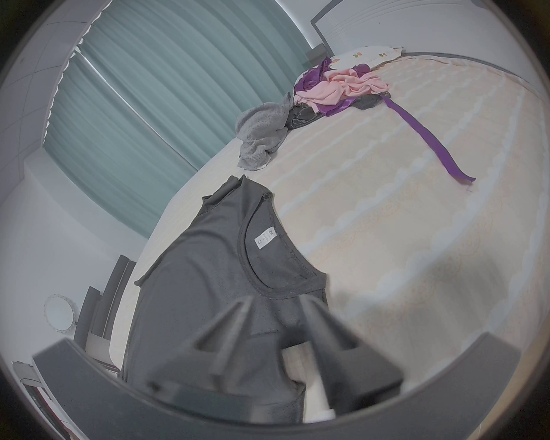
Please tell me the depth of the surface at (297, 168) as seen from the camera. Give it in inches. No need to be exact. roughly 11 in
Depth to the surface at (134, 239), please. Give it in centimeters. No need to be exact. roughly 191 cm
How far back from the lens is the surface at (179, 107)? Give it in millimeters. roughly 1087 mm
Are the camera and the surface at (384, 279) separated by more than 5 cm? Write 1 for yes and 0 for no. 1
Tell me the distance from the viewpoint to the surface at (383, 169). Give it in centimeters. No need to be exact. roughly 16 cm
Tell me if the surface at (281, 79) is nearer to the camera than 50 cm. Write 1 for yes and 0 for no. 0
